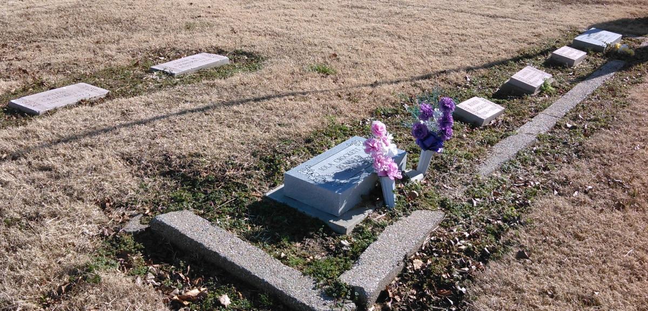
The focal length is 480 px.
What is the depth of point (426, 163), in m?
4.672
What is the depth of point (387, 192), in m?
4.137
